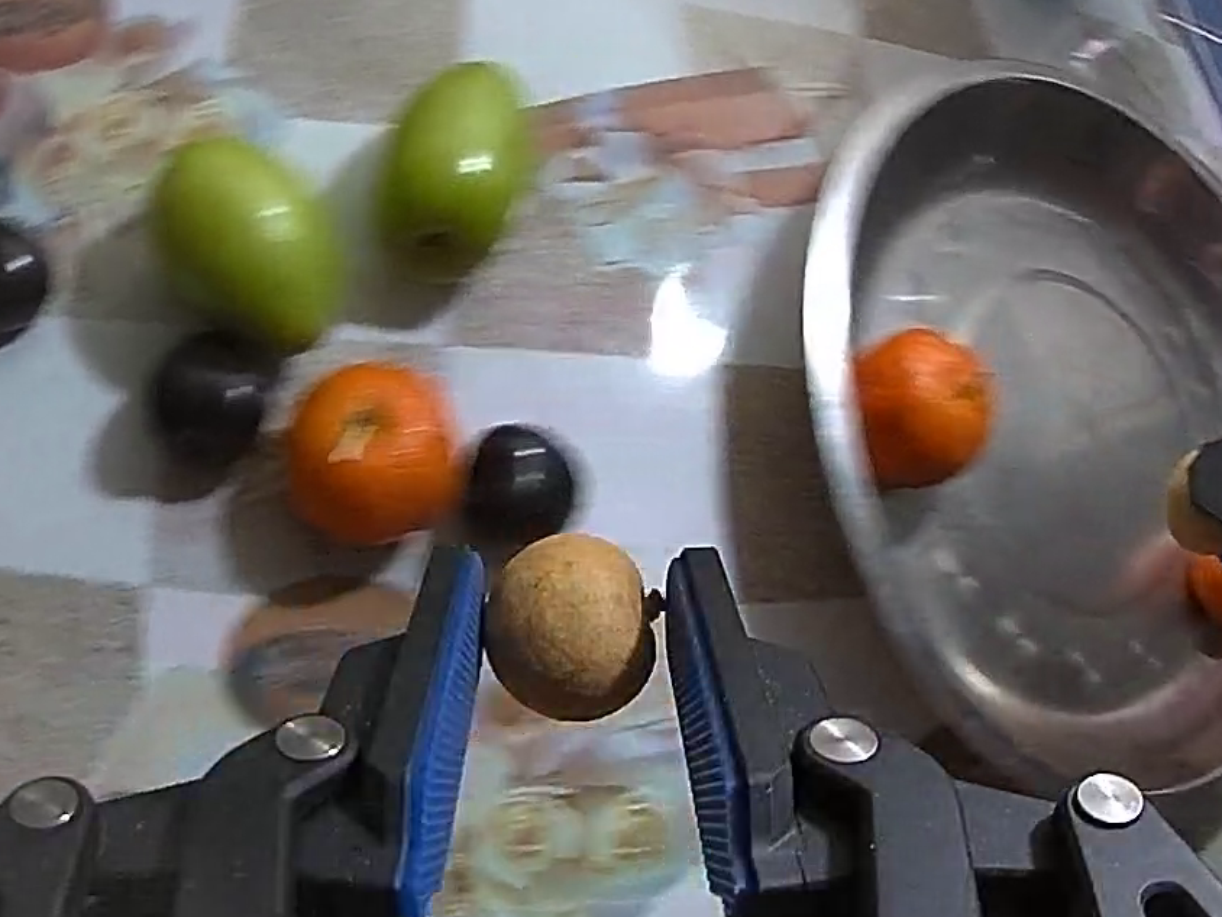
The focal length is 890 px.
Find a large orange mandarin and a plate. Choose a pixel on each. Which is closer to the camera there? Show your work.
Large orange mandarin: at (368, 451), depth ≈ 16.6 cm
Plate: at (1002, 209), depth ≈ 26.7 cm
Depths: 16.6 < 26.7
Answer: large orange mandarin
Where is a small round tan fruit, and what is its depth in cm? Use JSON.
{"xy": [568, 641], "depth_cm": 11.2}
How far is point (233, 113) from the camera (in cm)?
22.0
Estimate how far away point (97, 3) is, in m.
0.222
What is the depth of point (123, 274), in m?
0.197
